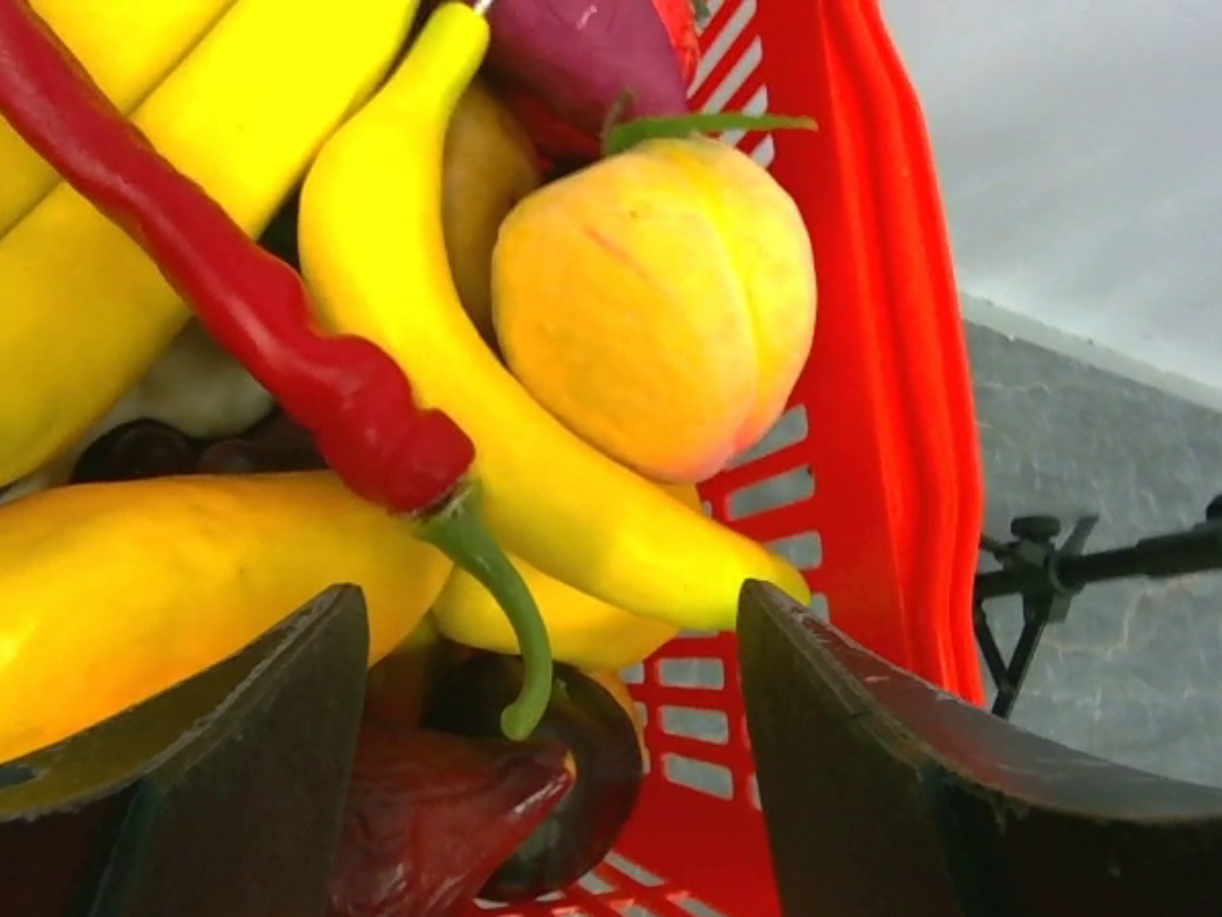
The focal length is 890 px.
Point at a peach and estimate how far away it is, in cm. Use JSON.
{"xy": [659, 306], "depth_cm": 18.8}
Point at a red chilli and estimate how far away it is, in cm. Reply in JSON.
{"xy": [234, 286], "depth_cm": 16.4}
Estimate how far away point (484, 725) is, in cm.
21.5
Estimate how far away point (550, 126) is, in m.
0.228
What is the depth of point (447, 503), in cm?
17.8
